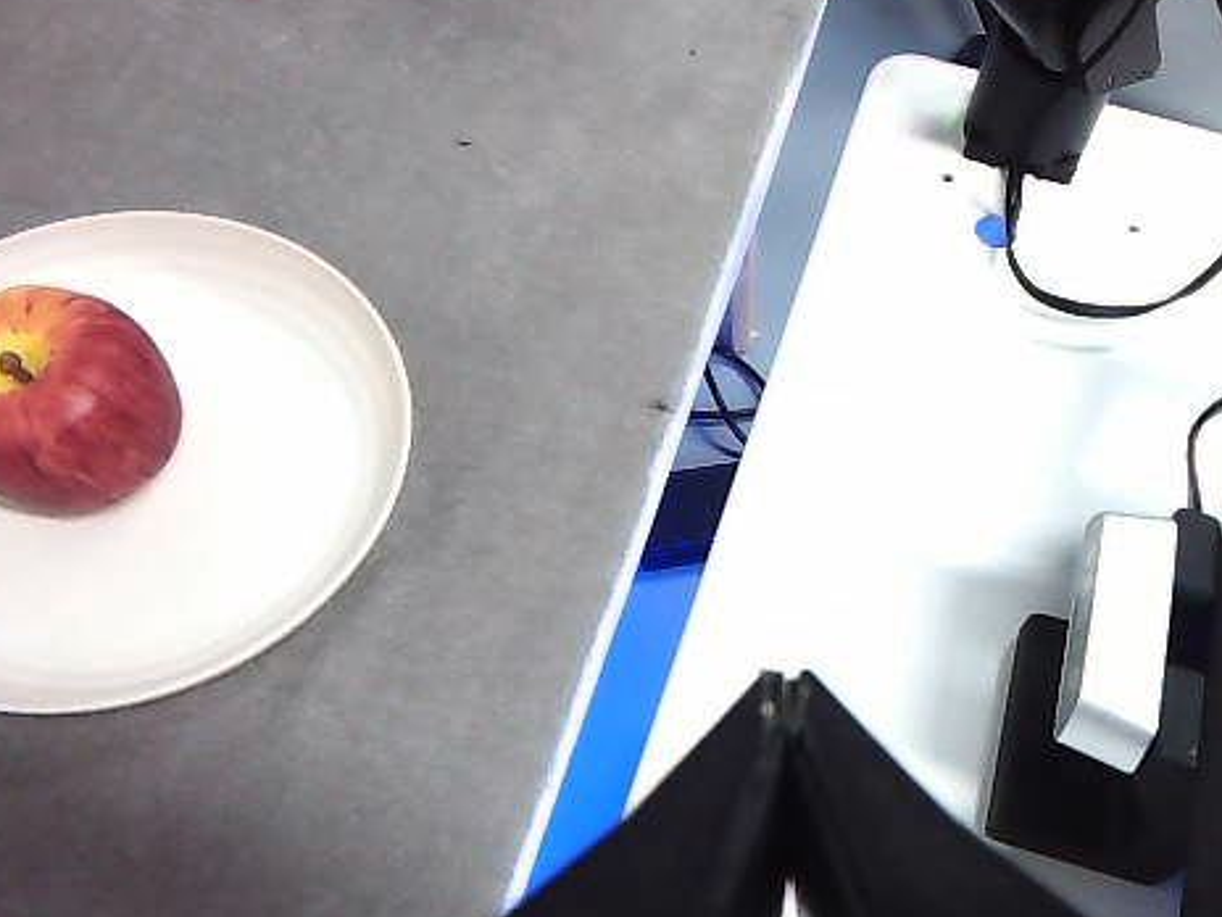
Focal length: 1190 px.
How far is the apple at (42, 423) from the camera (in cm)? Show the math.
True span: about 7.2 cm
Edges: (7, 494), (103, 300)
Apparent span = sqrt((103 - 7)^2 + (494 - 300)^2) = 216 px
Distance = focal length * true span / apparent span = 1190 * 7.2 / 216 = 39.7 cm
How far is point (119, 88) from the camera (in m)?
0.52
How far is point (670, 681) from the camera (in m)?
0.44
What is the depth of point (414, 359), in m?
0.48
